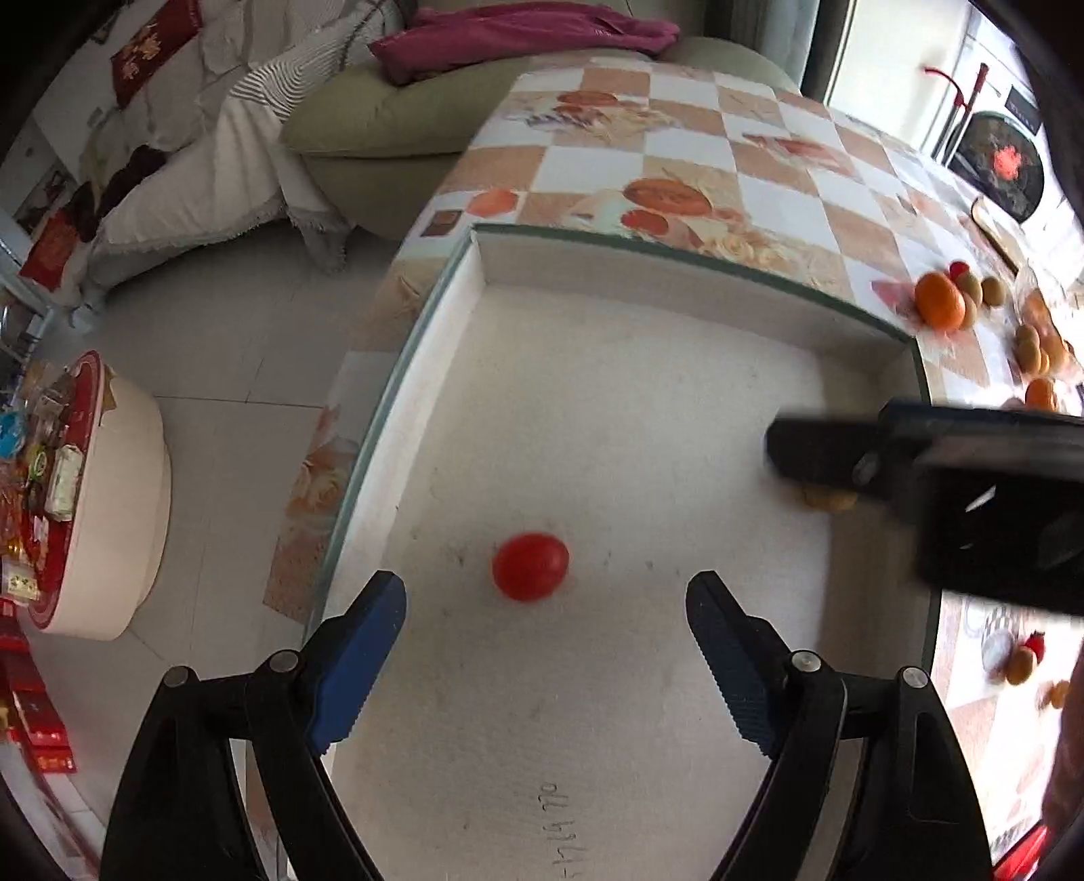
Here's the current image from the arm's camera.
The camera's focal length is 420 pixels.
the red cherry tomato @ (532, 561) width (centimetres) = 2.4
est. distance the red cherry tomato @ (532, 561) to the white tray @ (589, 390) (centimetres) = 7.3
